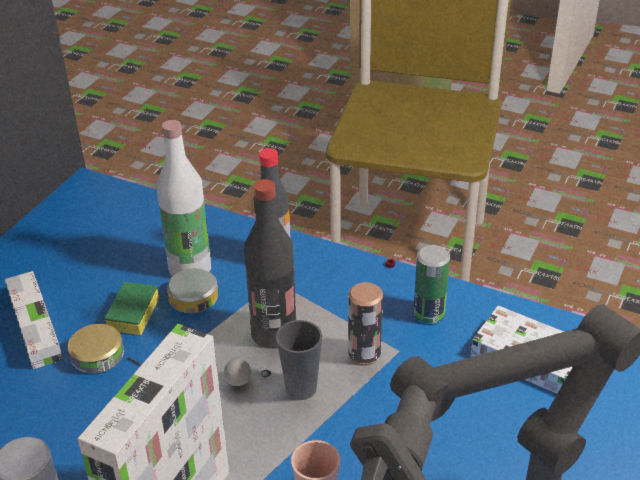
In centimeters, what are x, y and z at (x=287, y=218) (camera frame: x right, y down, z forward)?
(-5.6, -3.7, 171.2)

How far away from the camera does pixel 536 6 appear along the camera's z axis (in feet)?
13.919

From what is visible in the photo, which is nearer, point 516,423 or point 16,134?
point 516,423

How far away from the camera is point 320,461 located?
1.365m

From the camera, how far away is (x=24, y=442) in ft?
4.366

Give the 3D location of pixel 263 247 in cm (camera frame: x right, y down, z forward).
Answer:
(-8.5, 1.1, 148.6)

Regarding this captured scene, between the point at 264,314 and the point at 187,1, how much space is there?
10.330 ft

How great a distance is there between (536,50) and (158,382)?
10.466 ft

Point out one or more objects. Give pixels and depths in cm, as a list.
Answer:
- can (431, 284): 159.0 cm

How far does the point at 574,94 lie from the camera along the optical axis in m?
3.765

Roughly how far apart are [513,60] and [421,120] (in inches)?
52.69

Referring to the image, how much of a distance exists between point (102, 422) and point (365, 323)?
50.3 centimetres

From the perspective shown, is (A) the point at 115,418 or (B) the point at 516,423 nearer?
(A) the point at 115,418

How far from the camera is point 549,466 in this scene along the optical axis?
1.220 metres

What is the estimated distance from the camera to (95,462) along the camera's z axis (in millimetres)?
1135

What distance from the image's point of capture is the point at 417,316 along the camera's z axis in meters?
1.650

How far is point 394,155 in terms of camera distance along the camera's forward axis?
2.658 metres

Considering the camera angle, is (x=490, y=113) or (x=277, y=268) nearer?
(x=277, y=268)
